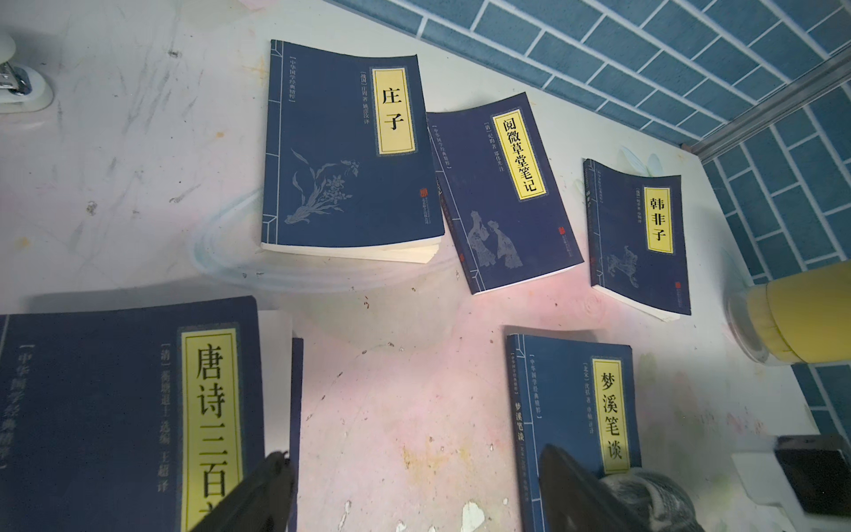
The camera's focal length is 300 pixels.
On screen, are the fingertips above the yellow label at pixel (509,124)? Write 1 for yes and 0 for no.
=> 0
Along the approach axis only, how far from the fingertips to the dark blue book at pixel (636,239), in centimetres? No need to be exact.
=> around 30 cm
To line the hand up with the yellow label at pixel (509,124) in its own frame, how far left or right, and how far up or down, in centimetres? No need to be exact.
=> right: 10 cm and up: 9 cm
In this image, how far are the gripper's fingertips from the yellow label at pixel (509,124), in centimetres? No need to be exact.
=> around 32 cm
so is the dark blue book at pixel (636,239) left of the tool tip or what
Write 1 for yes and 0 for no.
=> 0
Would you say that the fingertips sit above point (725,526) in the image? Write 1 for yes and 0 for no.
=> 1
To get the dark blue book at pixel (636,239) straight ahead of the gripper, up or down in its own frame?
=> down
